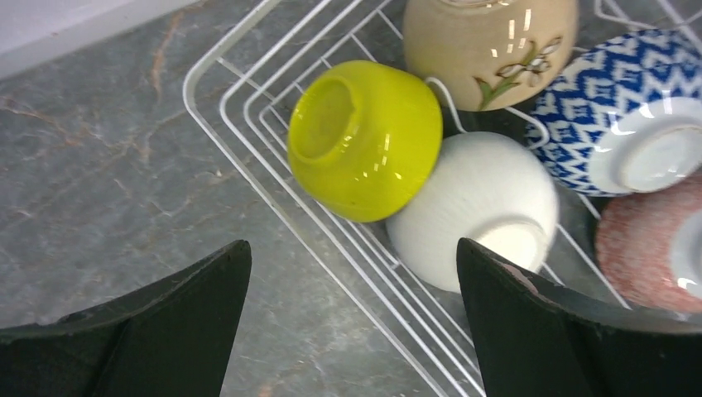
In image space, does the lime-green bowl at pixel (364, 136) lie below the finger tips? No.
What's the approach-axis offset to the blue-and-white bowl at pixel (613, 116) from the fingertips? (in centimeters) 8.7 cm.
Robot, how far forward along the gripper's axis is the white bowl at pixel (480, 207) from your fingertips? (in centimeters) 4.7 cm.
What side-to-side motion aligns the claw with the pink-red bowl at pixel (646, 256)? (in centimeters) 21.2 cm to the right.
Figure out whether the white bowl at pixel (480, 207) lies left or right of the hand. Right.
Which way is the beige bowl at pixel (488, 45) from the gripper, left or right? Right.
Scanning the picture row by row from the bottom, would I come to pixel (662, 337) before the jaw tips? Yes.
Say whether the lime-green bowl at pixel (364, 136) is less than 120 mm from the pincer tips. Yes.
